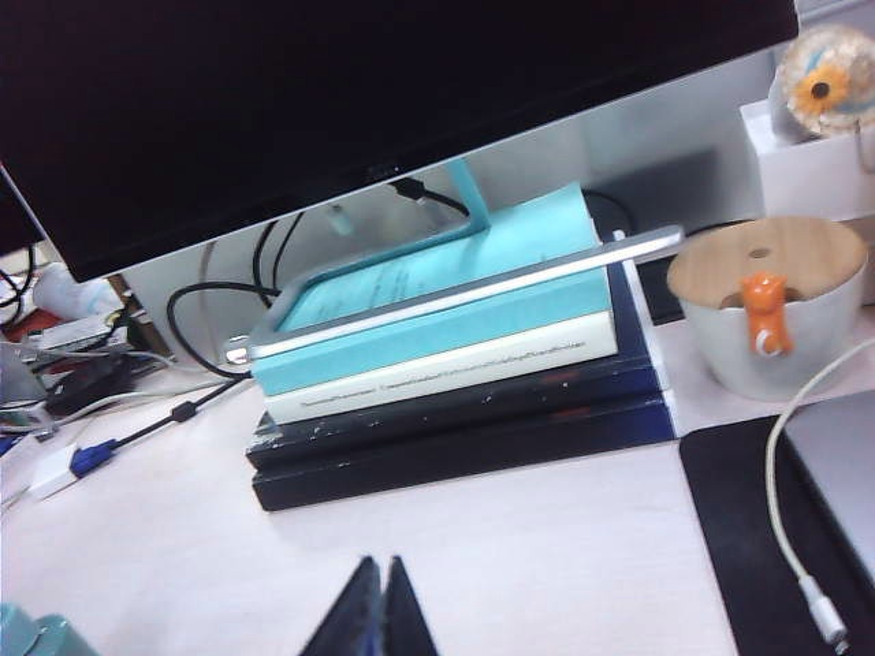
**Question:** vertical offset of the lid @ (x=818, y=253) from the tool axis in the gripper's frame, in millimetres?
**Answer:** 67 millimetres down

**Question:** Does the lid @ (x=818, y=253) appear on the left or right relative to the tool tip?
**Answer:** right

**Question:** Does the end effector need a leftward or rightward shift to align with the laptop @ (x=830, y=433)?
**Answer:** right

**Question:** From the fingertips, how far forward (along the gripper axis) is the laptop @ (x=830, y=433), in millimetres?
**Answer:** 179 millimetres

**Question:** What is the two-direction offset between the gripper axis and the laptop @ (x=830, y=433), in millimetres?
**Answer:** 197 millimetres right / 127 millimetres down

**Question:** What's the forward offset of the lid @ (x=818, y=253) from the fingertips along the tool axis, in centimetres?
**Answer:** 26 centimetres

